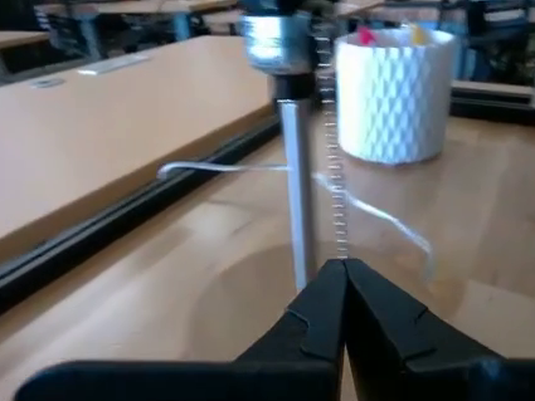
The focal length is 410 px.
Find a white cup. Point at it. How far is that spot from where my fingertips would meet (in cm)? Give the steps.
Where the fingertips would meet: pixel (347, 278), depth ≈ 11.0 cm
White cup: pixel (395, 73), depth ≈ 37.8 cm
Ahead = object depth - fingertip depth = 37.8 - 11.0 = 26.8 cm
Right of the fingertips ≈ 7.0 cm
Down from the fingertips ≈ -14.3 cm
Straight-line distance = √(ahead² + right² + down²) = √(26.8² + 7.0² + (-14.3)²) = 31.2 cm
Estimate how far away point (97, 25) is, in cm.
282.1
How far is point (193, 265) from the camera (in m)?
0.314
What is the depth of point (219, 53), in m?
1.164
